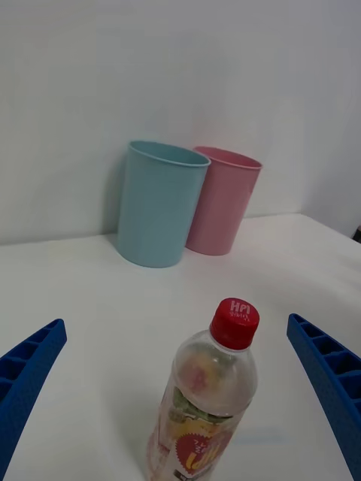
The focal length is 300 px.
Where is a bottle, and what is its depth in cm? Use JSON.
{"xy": [204, 401], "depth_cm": 20.9}
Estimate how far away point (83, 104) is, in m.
0.528
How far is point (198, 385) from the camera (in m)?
0.211
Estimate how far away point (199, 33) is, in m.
0.577
